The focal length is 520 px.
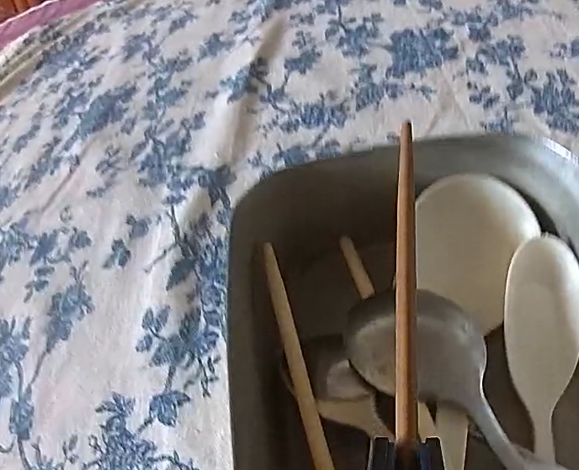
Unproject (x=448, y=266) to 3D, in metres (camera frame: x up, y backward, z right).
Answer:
(-0.010, -0.175, 0.055)

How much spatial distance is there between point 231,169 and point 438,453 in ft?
0.670

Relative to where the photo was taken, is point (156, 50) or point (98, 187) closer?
point (98, 187)

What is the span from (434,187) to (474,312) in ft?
0.160

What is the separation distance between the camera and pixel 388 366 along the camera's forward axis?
15.3 cm

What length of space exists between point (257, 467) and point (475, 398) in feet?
0.223

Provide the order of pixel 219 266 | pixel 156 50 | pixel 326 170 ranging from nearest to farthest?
1. pixel 326 170
2. pixel 219 266
3. pixel 156 50

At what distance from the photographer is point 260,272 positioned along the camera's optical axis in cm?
17.6

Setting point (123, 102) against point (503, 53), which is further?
point (123, 102)

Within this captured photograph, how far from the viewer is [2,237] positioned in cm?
29.6

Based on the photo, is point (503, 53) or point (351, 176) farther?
point (503, 53)

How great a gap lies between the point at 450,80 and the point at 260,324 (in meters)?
0.206

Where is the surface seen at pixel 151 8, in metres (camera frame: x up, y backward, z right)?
(0.236, -0.492, -0.153)

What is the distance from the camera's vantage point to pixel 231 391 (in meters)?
0.130

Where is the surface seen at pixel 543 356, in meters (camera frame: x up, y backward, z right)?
(-0.040, -0.155, 0.085)

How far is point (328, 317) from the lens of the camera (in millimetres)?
193

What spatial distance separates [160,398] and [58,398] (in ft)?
0.180

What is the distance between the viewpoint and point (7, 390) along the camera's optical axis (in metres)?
0.220

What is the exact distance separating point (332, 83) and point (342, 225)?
0.144 meters

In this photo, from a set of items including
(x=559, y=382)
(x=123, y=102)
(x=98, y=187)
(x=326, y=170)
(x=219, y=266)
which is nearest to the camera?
(x=559, y=382)

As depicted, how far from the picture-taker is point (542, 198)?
0.177 metres

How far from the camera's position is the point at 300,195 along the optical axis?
187mm

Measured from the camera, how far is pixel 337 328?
0.189 m
